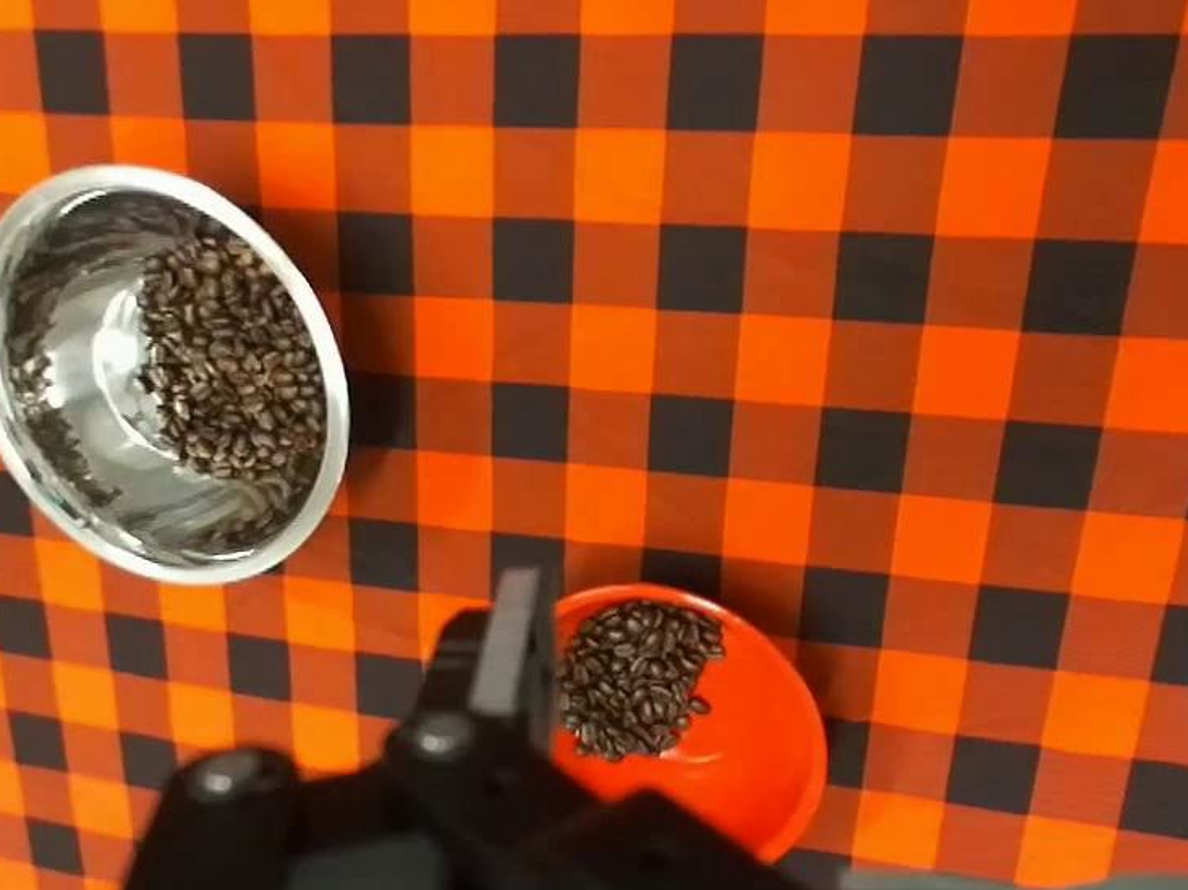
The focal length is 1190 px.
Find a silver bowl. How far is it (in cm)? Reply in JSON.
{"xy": [110, 366], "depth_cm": 61.2}
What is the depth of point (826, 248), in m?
0.523
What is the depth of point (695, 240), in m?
0.536
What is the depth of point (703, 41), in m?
0.508
